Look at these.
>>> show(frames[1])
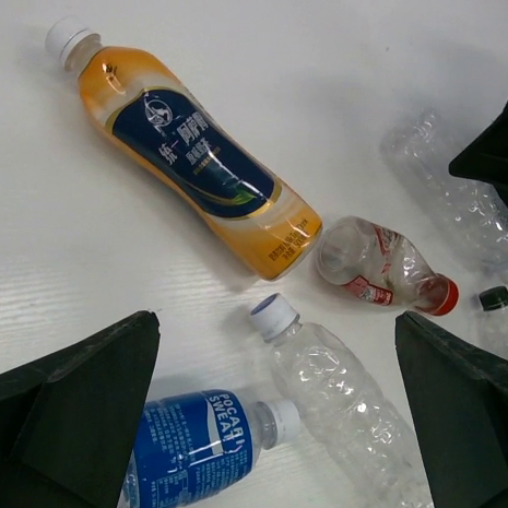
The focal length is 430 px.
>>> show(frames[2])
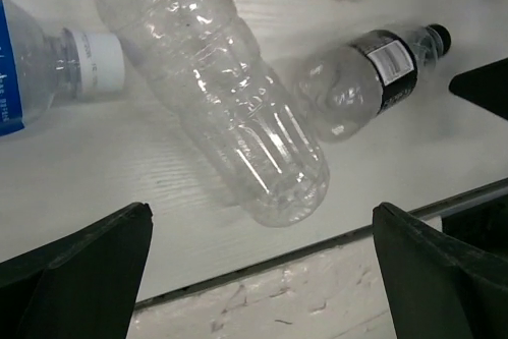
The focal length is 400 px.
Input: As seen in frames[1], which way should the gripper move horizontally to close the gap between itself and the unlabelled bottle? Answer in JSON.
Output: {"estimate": "right"}
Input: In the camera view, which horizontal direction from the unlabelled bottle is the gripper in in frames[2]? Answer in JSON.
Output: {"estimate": "right"}
